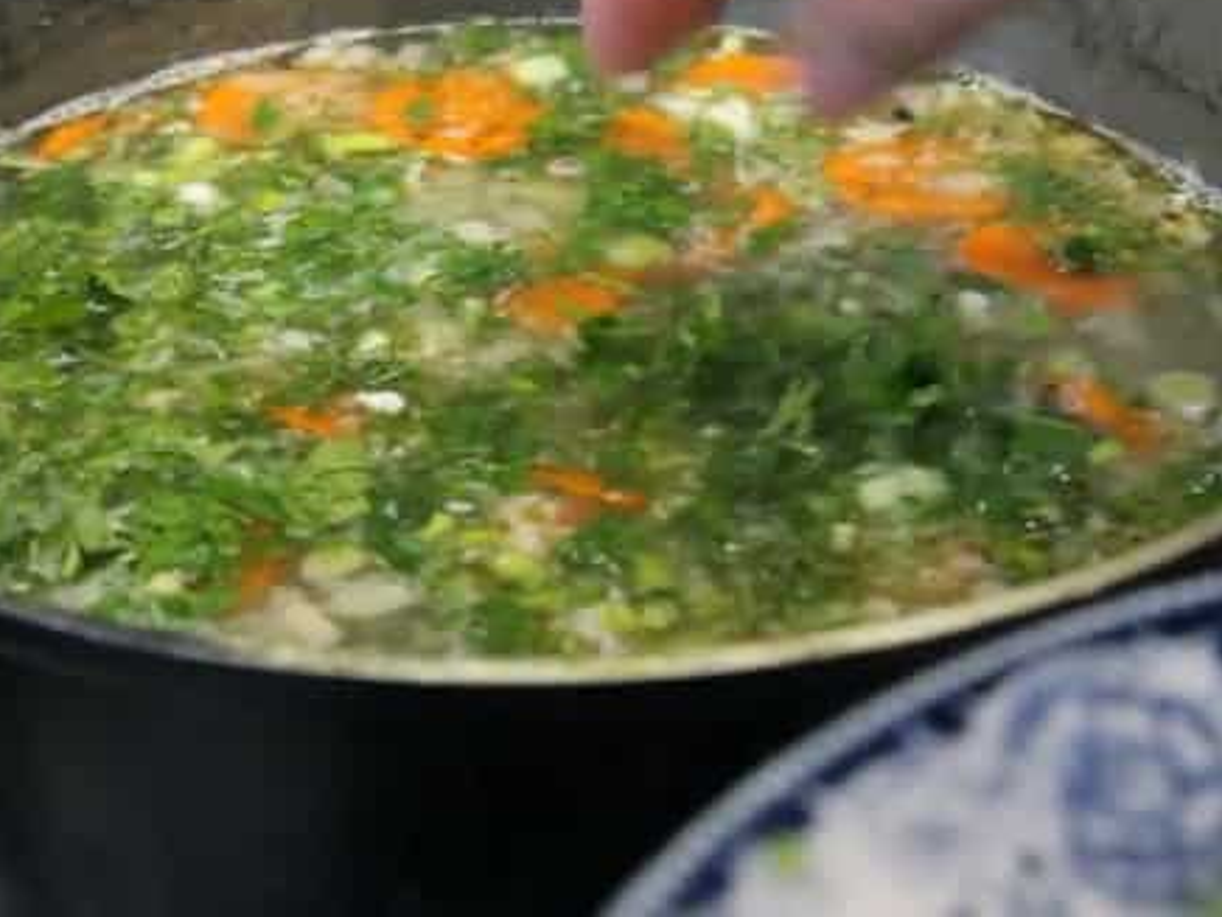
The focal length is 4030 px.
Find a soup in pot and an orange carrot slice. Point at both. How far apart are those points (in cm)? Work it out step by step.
Soup in pot: at (542, 349), depth ≈ 66.7 cm
Orange carrot slice: at (1041, 270), depth ≈ 69.6 cm
Gap in the image plane ≈ 8.8 cm
Depth gap = 69.6 - 66.7 = 2.9 cm
Distance = √(gap in the image plane² + depth gap²) = √(8.8² + 2.9²) = 9.3 cm
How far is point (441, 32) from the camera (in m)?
0.77
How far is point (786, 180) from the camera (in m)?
0.72
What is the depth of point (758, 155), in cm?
73.4
